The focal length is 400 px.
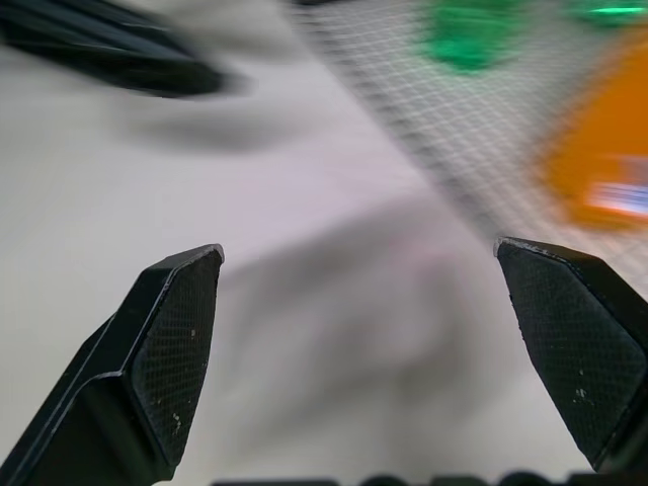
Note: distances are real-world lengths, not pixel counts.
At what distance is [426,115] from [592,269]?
185 millimetres

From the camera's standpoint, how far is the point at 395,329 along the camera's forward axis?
0.15 m

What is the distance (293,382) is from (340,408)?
0.02 meters

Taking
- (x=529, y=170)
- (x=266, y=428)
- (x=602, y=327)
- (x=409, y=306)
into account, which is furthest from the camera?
(x=529, y=170)

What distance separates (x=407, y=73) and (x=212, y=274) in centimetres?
22.0

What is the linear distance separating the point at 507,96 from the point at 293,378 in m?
0.22

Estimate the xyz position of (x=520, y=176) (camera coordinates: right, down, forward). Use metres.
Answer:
(0.108, -0.034, 0.212)

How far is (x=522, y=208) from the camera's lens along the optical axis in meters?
0.20

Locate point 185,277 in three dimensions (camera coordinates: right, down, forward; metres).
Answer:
(-0.026, 0.007, 0.077)

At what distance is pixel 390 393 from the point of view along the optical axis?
5.51 inches

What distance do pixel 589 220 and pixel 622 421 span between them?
15.4 centimetres

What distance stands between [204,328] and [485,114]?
0.22 m

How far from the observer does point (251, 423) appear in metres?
0.12

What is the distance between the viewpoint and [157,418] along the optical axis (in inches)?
2.53

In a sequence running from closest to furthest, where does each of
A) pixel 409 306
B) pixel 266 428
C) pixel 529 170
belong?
pixel 266 428
pixel 409 306
pixel 529 170

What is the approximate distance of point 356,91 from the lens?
0.24m

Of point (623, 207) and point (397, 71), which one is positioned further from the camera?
point (397, 71)

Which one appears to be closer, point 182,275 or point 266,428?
point 182,275

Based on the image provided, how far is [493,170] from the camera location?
0.21m

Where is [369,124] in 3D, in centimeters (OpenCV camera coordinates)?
(2.9, -6.8, 23.0)

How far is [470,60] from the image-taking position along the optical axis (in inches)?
9.68

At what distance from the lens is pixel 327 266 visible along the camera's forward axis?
17.1cm

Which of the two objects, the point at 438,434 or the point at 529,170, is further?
the point at 529,170
